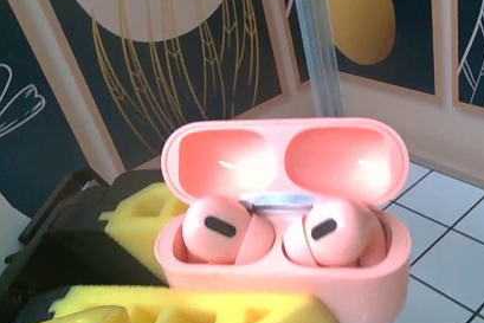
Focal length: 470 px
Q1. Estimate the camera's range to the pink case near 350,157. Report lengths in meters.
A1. 0.11

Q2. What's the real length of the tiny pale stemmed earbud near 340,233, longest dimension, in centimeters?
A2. 2

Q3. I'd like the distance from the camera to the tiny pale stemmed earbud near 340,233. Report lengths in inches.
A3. 4

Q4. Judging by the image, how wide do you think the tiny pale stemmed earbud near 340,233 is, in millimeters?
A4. 14

